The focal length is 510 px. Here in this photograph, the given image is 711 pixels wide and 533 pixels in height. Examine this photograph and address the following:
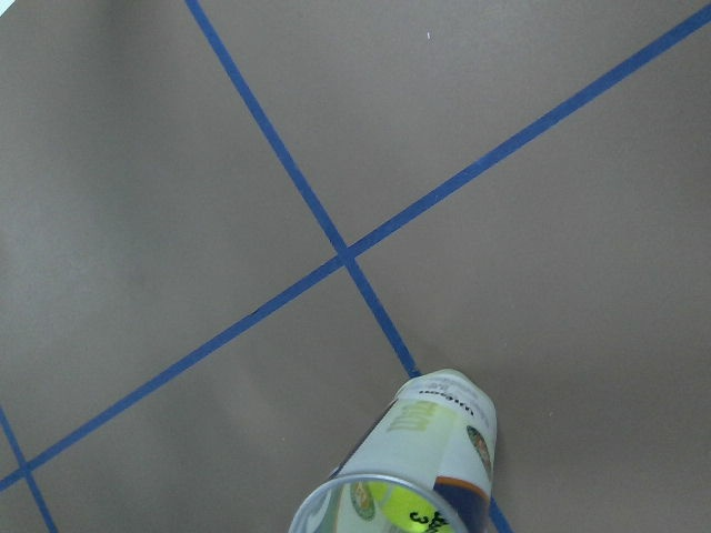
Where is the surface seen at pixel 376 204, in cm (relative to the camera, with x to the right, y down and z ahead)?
(1.6, -4.7, 40.3)

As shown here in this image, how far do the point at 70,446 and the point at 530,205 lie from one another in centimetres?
47.6

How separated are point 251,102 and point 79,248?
22.0 centimetres

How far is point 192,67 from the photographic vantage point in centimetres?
44.9

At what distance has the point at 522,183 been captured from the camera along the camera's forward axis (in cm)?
37.0

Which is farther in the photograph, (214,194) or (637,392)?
(214,194)

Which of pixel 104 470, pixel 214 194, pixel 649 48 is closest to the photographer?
pixel 649 48

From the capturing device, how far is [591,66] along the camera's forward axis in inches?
14.06

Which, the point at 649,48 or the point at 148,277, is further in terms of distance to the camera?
the point at 148,277

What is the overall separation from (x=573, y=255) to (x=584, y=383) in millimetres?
90

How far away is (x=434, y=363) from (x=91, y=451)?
1.124 ft

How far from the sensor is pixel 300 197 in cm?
42.1

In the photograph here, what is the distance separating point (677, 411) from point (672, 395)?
1.1 cm

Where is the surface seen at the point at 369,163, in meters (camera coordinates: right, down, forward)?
(0.011, -0.079, 0.404)

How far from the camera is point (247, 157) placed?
43.5cm

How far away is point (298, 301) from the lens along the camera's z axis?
16.66 inches

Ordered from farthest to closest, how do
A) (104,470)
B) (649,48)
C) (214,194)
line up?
(104,470) → (214,194) → (649,48)

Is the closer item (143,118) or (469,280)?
(469,280)

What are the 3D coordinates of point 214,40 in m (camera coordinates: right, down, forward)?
(-0.121, -0.194, 0.442)

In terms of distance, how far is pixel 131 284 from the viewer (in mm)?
471

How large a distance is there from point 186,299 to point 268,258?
8.8 centimetres

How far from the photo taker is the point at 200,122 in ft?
1.467

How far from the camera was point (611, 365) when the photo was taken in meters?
0.354
